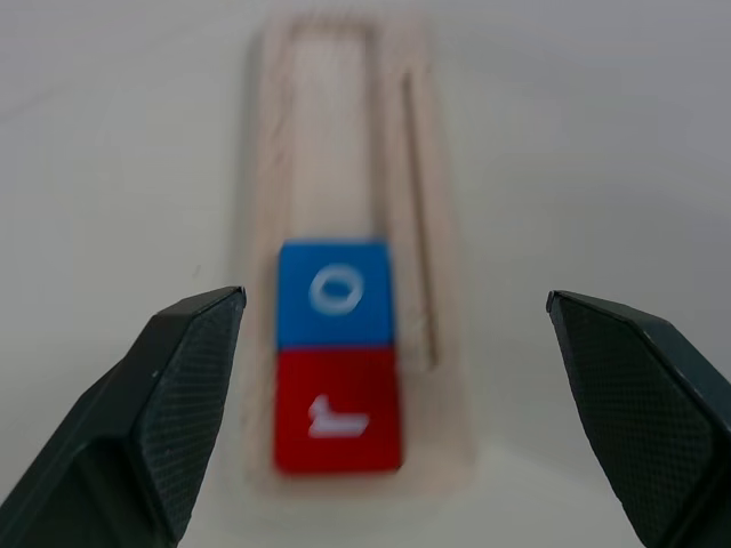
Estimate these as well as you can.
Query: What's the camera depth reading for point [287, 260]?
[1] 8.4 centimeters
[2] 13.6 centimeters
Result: 2
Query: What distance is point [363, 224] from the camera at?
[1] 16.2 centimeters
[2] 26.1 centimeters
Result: 1
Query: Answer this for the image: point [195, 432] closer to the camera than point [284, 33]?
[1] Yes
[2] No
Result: 1
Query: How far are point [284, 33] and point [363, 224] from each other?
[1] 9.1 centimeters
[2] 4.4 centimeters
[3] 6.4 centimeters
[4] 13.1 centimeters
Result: 1
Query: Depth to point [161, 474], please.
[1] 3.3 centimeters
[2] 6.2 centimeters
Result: 2
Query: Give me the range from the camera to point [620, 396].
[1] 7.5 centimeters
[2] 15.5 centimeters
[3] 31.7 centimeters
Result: 1
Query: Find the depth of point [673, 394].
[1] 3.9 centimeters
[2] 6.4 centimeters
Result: 2
